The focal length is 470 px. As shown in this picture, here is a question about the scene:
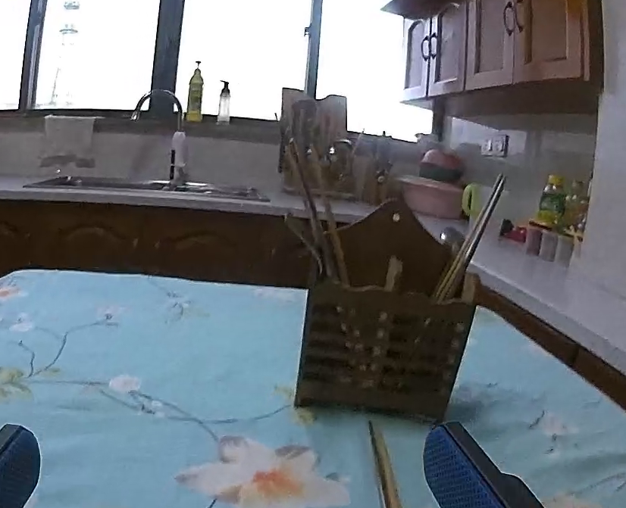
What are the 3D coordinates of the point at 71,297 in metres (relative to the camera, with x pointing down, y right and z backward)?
(0.055, -0.314, -0.553)

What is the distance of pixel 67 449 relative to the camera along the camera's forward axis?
0.894 ft

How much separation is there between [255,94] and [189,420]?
1889 mm

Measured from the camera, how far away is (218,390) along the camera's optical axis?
1.309 ft

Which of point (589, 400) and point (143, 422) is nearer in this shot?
point (143, 422)

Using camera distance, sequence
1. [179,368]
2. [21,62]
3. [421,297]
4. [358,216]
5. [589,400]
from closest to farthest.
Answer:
[421,297] → [179,368] → [589,400] → [358,216] → [21,62]

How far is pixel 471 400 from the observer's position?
1.470ft

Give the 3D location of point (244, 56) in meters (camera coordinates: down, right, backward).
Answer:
(-0.903, -0.280, -1.982)

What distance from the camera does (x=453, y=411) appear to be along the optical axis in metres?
0.42

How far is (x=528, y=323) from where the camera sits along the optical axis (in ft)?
2.37

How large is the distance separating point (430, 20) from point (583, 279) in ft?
4.14

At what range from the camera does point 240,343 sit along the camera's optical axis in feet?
1.68

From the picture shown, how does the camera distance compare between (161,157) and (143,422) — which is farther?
(161,157)

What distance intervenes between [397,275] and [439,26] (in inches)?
64.08

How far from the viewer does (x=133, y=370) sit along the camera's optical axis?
1.326 ft

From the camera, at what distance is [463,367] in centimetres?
52.6

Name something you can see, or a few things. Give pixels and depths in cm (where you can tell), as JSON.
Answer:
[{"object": "flowered blue tablecloth", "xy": [129, 401], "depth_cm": 35.3}, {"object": "wooden slatted utensil holder", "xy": [383, 352], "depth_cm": 38.9}, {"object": "sink", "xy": [149, 186]}]

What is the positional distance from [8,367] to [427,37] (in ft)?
6.09
